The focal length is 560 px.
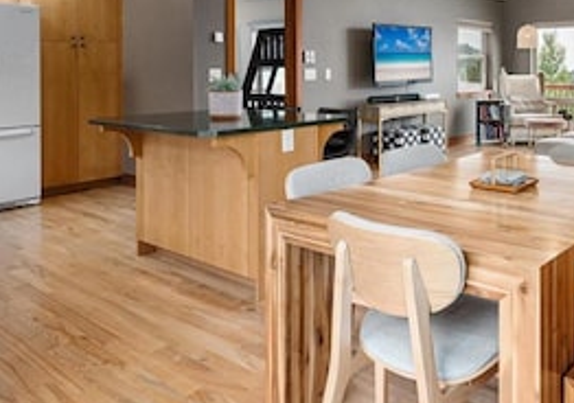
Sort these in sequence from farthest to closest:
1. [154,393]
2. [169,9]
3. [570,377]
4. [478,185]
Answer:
[169,9], [154,393], [478,185], [570,377]

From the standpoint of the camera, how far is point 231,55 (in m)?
5.44

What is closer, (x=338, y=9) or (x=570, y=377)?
(x=570, y=377)

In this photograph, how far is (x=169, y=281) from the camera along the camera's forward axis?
11.5 feet

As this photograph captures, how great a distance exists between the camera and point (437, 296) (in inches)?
53.5

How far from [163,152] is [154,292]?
2.68ft

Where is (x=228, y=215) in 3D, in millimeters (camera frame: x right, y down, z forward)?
(-273, 46, 3295)

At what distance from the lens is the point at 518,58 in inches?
338

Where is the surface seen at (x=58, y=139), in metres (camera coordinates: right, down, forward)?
(-2.01, -0.65, 5.79)

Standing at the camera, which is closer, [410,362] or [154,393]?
[410,362]

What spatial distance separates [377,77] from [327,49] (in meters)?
0.82

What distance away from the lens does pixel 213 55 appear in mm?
5321

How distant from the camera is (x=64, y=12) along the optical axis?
5595mm

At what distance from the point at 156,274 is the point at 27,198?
2.32 m

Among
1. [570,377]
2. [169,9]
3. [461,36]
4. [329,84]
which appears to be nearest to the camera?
[570,377]

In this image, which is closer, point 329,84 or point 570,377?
point 570,377

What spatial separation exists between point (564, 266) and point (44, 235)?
3982mm

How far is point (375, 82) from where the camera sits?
22.4 feet

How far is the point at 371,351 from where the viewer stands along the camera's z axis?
162 centimetres

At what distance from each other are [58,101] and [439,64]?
478cm

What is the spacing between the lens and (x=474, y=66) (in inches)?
336

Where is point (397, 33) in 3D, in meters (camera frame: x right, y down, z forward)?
(1.41, -2.13, 6.82)

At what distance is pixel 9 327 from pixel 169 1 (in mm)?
3322
